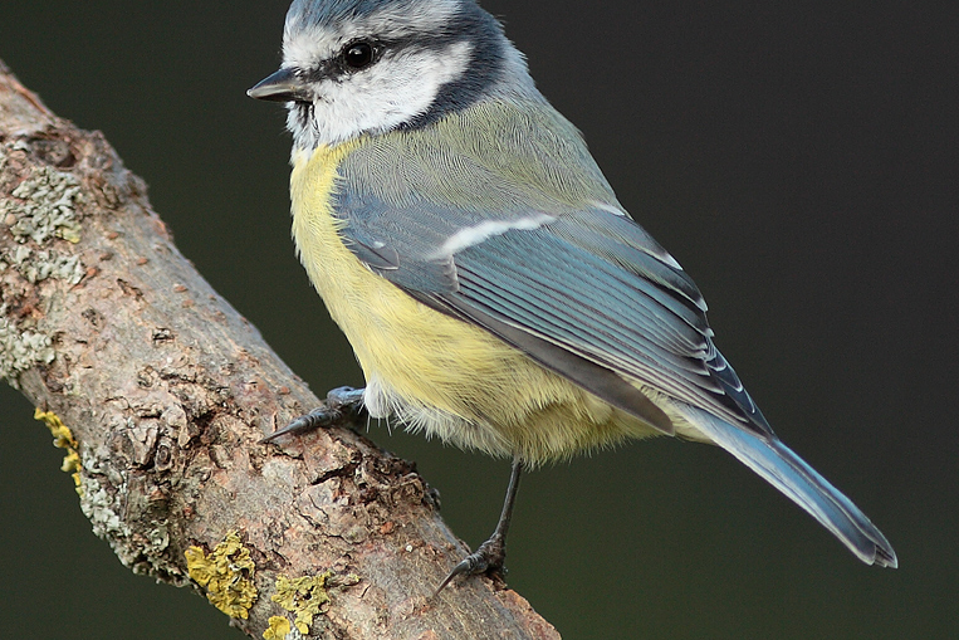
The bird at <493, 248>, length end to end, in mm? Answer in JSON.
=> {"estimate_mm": 105}
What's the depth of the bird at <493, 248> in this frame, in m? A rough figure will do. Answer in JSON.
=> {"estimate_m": 0.22}
